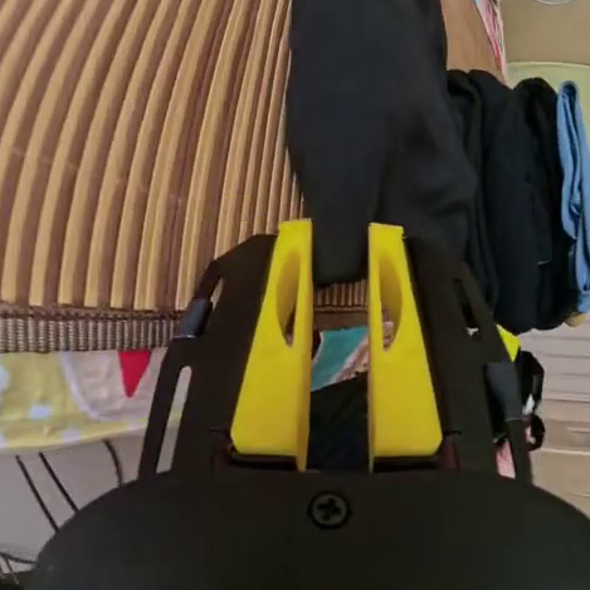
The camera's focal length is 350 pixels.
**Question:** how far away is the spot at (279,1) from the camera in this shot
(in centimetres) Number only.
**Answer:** 15.0

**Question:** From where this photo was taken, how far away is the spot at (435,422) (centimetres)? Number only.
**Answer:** 6.8

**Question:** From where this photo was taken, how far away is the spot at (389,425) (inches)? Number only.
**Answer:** 2.7

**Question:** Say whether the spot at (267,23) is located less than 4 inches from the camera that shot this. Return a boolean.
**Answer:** false

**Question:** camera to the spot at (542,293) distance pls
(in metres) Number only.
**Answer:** 0.403

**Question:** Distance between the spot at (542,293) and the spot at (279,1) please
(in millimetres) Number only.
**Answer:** 458

